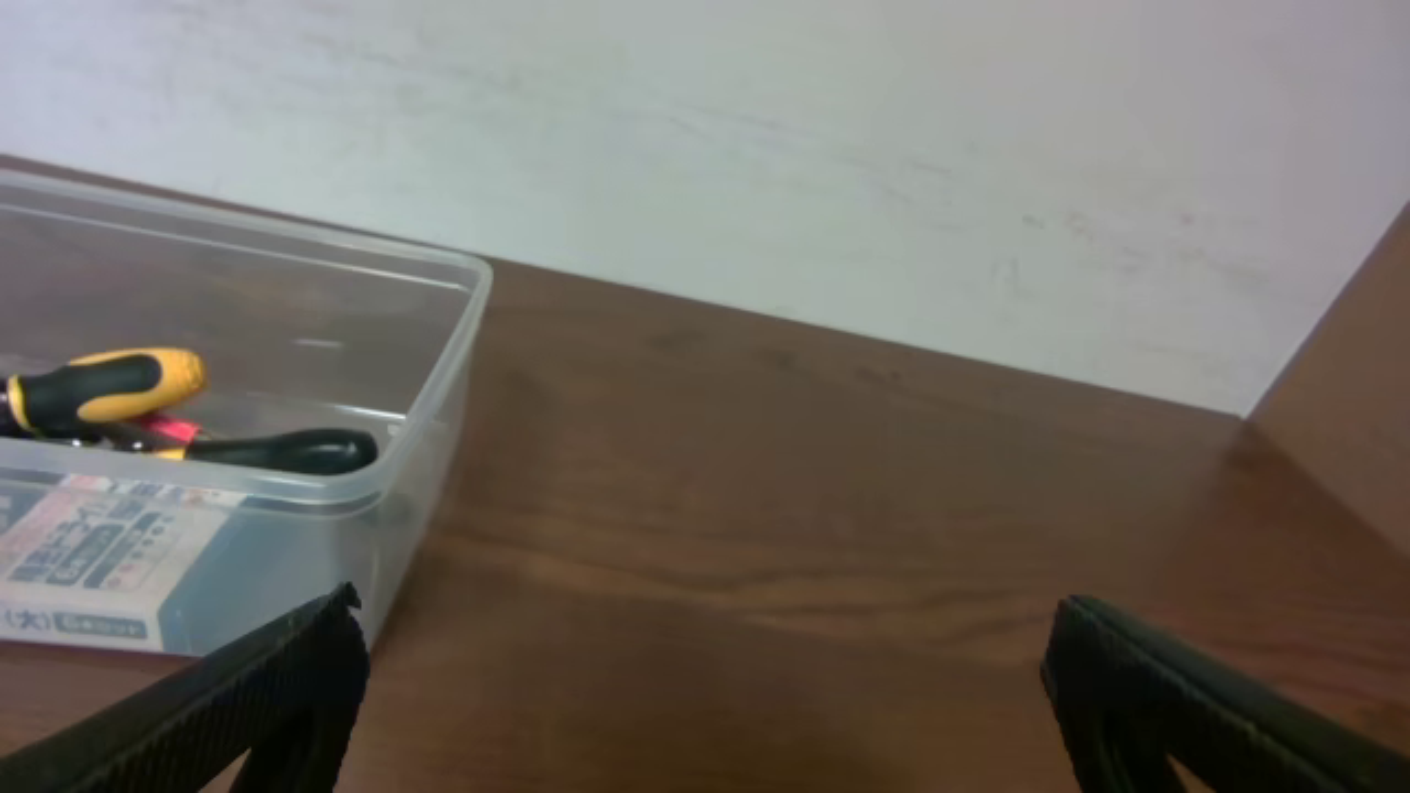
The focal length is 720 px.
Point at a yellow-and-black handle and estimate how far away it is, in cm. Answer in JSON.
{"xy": [111, 386], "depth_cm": 30.4}
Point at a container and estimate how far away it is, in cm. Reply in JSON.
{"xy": [164, 551], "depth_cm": 26.2}
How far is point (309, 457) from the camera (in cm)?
31.3
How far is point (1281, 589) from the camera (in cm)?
44.2
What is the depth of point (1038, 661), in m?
0.344
